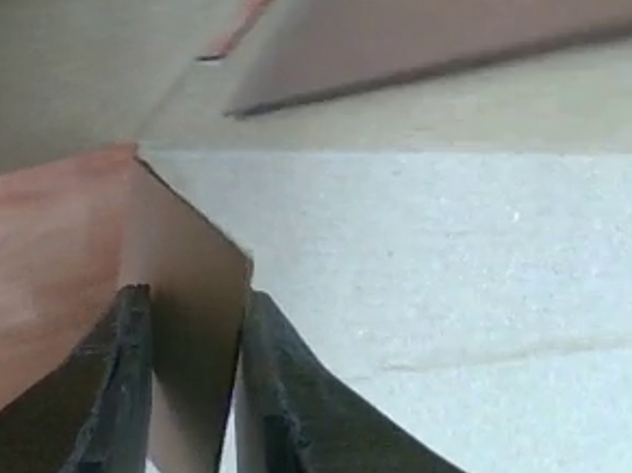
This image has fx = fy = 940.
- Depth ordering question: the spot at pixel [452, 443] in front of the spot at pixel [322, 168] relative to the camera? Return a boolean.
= False
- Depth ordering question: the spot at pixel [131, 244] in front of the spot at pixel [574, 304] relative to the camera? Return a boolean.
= True
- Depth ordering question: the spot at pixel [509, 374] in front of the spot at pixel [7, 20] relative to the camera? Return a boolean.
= False
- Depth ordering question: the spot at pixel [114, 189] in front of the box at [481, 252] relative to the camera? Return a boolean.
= True
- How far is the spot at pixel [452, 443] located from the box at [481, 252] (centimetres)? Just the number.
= 4.9
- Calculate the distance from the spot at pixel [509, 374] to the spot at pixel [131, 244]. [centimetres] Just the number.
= 10.8
